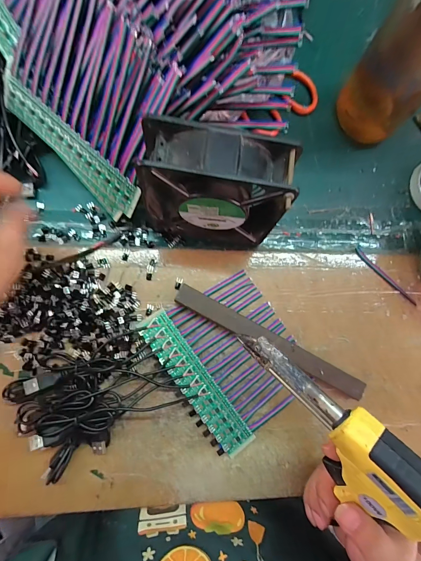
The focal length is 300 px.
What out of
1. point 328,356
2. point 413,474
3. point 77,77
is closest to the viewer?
point 413,474

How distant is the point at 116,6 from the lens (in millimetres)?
245

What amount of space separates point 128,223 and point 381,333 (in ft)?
0.995

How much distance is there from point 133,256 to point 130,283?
2.9 centimetres

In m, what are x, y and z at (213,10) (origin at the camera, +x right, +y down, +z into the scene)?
(0.002, -0.182, 0.228)

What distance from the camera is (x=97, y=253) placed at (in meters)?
0.315

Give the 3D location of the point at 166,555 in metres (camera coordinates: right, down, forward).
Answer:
(-0.036, 0.223, 0.214)

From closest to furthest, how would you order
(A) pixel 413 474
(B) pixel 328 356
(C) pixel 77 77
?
(A) pixel 413 474 < (C) pixel 77 77 < (B) pixel 328 356

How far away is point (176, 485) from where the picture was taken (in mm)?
272

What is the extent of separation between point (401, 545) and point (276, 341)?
0.185m

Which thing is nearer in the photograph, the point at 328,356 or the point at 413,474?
the point at 413,474

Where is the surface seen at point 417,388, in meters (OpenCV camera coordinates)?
(0.232, 0.122, 0.315)

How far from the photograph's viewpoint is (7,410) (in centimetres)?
27.5

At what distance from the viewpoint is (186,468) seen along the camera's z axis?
0.905 ft

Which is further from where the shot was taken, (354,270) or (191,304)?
(354,270)

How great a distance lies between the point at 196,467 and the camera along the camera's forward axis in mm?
277

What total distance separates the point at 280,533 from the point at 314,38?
561 mm

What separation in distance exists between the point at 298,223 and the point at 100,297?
23.2 cm

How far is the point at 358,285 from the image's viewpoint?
0.333 metres

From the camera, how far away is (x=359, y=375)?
0.311 metres

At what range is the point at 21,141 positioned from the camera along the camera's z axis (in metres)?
0.317

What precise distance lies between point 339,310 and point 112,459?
0.285 meters

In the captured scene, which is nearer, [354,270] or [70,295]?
[70,295]
